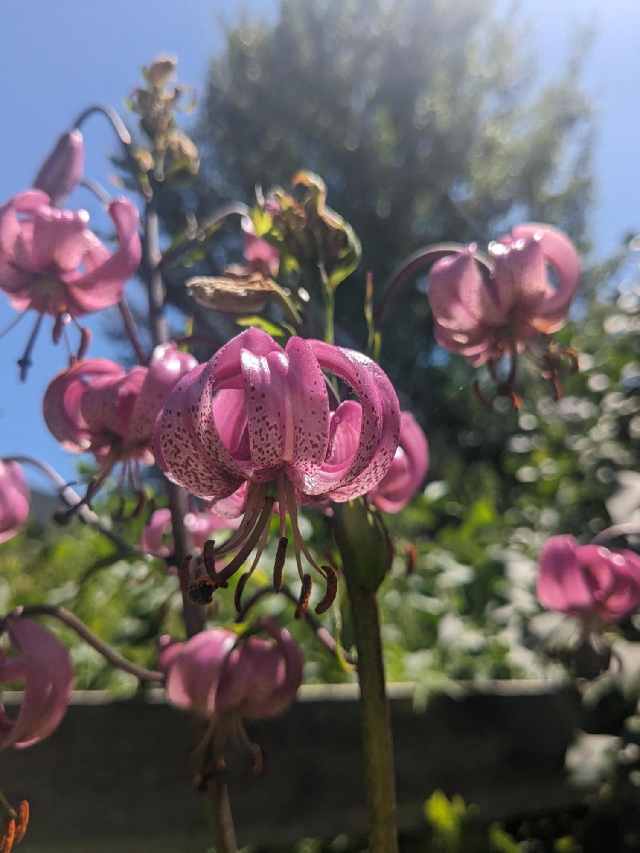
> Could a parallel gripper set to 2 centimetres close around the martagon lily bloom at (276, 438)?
no
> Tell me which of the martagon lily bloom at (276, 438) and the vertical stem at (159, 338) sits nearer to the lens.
Of the martagon lily bloom at (276, 438) and the vertical stem at (159, 338), nearest the camera position is the martagon lily bloom.
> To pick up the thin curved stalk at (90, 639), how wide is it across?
The width across the thin curved stalk at (90, 639) works out to 0.2 centimetres.
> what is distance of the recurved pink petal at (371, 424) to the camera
The picture puts the recurved pink petal at (371, 424) at a depth of 14.8 centimetres.
